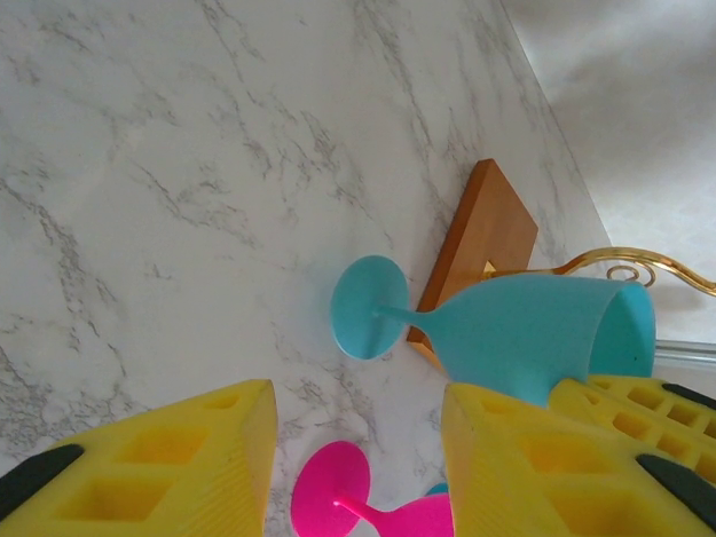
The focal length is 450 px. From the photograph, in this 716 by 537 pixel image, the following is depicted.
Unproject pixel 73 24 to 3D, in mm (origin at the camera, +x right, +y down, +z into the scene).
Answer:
(-144, -124, 225)

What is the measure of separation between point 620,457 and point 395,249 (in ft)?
1.070

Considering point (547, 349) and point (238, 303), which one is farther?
point (238, 303)

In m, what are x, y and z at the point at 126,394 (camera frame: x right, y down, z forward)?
(-0.124, 0.067, 0.238)

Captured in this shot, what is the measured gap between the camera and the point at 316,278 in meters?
0.326

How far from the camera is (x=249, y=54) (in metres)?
0.293

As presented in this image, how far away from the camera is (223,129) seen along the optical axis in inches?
11.00

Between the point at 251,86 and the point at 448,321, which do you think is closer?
the point at 448,321

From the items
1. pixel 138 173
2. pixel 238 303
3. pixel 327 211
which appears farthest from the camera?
pixel 327 211

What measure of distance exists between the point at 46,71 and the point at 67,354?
5.48 inches

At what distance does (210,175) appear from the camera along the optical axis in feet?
0.895

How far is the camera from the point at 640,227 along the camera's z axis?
0.693 m

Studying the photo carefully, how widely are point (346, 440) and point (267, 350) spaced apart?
10.2 cm

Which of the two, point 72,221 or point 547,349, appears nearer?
point 547,349

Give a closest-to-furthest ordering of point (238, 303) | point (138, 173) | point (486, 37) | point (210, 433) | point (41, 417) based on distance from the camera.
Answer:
1. point (210, 433)
2. point (41, 417)
3. point (138, 173)
4. point (238, 303)
5. point (486, 37)

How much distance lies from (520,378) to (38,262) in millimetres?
228

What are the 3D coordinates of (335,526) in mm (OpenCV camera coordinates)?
(-17, 190, 330)

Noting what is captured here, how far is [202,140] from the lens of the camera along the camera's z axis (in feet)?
0.884

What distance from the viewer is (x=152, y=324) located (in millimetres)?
248

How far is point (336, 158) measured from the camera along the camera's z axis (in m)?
0.342

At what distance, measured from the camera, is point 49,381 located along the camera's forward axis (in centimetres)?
21.5

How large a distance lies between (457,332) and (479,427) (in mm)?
148

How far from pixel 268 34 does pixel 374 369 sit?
0.851ft
